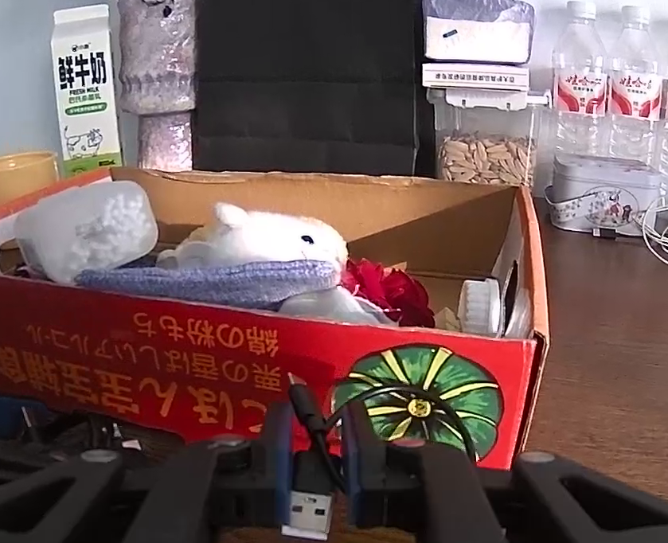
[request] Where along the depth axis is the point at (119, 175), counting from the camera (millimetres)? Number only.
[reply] 460
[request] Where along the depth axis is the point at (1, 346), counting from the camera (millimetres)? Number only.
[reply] 248
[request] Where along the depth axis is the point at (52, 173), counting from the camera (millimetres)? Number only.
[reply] 507
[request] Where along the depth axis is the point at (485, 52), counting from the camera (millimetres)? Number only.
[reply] 507
